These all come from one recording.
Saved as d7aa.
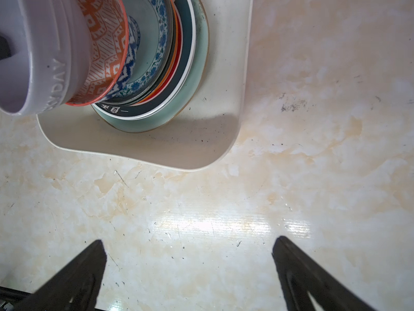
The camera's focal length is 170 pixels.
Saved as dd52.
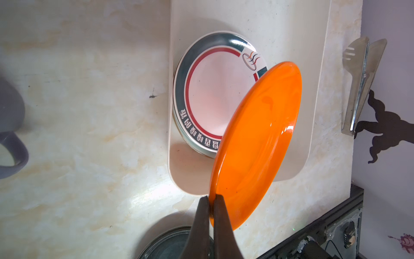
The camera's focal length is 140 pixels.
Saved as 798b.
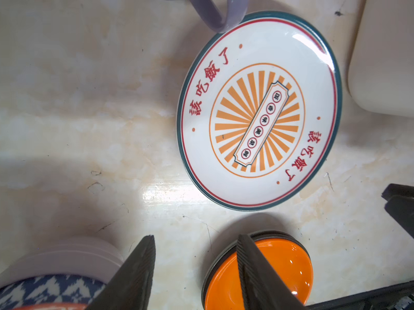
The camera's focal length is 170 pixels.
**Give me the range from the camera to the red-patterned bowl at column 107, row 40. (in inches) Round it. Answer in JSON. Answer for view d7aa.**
{"answer_in": 6}

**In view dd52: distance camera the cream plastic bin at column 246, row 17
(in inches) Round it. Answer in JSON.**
{"answer_in": 11}

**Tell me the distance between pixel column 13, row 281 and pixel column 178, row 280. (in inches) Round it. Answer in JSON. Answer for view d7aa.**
{"answer_in": 17}

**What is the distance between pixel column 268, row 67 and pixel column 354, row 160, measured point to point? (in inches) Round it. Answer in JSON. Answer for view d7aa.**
{"answer_in": 5}

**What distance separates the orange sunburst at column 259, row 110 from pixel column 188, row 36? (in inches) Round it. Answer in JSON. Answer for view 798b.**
{"answer_in": 4}

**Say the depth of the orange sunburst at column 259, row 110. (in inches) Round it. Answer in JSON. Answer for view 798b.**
{"answer_in": 7}

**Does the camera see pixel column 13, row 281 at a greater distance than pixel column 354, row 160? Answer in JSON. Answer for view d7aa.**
{"answer": true}

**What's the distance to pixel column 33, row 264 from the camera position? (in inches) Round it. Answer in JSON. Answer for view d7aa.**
{"answer_in": 14}

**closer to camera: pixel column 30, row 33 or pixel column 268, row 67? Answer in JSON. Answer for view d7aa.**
{"answer": "pixel column 30, row 33"}

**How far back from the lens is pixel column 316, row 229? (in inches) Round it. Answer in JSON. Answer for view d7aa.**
{"answer_in": 9}

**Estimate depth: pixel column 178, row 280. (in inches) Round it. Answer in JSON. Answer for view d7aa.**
{"answer_in": 11}

